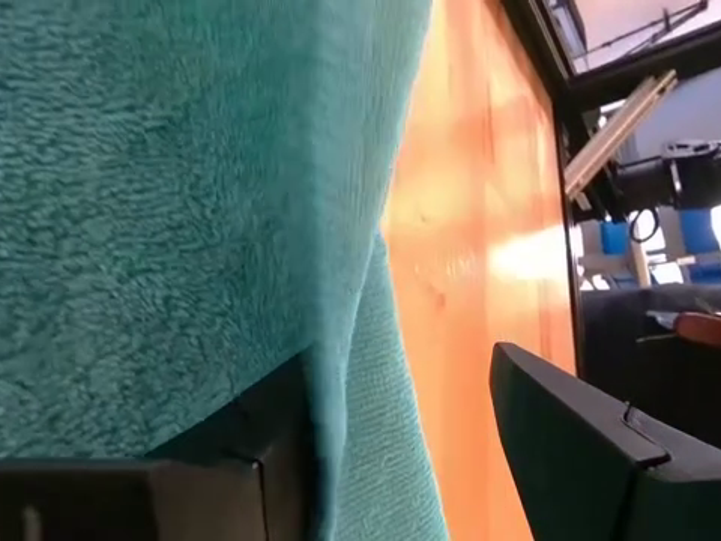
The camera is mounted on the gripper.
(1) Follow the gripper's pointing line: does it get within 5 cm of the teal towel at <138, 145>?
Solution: No.
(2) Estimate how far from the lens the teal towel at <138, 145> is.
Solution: 10.1 cm.
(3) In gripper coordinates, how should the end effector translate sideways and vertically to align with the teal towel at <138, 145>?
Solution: Left by 5.8 cm, up by 4.6 cm.
